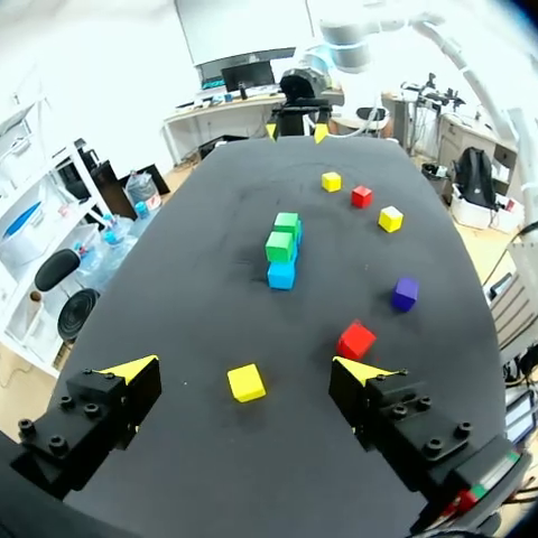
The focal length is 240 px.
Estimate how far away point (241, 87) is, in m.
1.921
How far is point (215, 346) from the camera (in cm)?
28.8
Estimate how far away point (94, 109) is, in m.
1.546
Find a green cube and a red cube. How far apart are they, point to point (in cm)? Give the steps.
Green cube: at (279, 246), depth ≈ 29.8 cm
Red cube: at (356, 341), depth ≈ 22.3 cm
Difference in the image plane ≈ 13.1 cm
Depth difference = 29.8 − 22.3 = 7.5 cm
Distance = √(difference in the image plane² + depth difference²) = √(13.1² + 7.5²) = 15.1 cm
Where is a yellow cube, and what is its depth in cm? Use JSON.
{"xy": [247, 386], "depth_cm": 21.9}
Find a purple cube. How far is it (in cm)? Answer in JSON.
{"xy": [406, 288], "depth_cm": 24.6}
